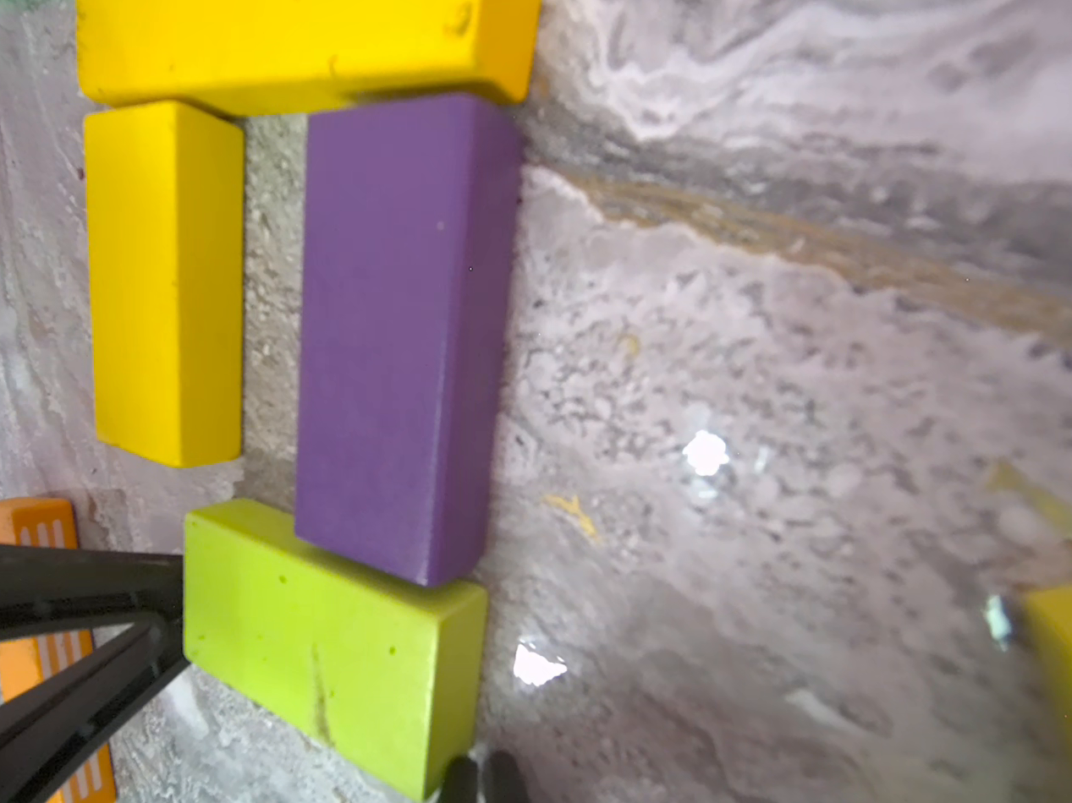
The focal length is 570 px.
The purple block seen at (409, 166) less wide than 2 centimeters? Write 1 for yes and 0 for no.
0
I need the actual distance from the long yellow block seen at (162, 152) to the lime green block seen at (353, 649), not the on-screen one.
8.6 centimeters
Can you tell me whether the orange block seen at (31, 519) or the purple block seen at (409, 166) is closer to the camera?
The purple block
